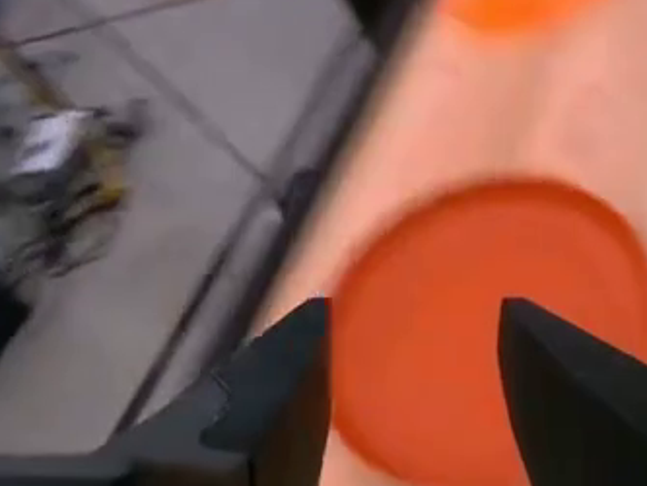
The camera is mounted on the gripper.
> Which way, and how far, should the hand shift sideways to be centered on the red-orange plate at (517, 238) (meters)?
0.089m right.
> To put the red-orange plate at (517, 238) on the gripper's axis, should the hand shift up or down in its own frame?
It's down.
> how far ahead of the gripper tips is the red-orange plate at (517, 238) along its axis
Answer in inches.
Close to 10.9in.
